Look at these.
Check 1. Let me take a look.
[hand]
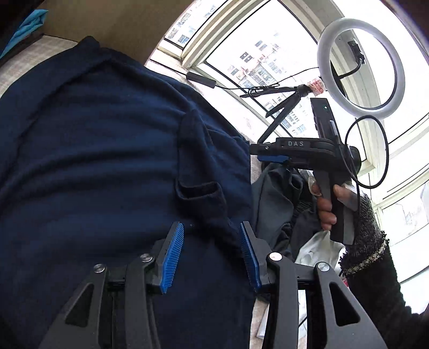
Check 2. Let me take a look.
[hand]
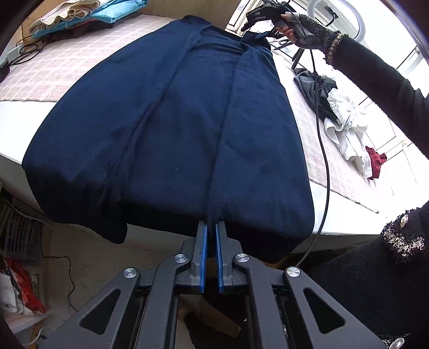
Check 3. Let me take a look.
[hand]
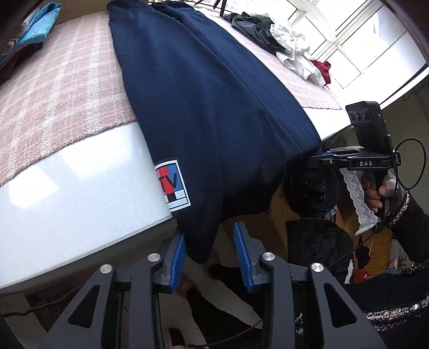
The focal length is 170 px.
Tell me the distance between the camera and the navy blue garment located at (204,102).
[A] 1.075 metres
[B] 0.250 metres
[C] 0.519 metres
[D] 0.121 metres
D
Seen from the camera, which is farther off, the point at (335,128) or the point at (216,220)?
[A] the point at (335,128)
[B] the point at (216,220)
A
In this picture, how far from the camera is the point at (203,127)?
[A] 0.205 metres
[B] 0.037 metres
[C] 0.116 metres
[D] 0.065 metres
C
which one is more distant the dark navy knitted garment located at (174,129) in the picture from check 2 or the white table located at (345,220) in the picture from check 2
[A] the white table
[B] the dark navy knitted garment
A
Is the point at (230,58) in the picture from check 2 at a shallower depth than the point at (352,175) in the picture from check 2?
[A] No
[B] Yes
B
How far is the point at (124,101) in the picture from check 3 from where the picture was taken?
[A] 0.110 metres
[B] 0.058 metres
A
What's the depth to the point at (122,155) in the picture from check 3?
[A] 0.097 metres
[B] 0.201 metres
A
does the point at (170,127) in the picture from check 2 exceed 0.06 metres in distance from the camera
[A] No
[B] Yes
B
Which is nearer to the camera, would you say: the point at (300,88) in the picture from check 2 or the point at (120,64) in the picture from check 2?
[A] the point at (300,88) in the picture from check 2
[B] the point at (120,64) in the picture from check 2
B
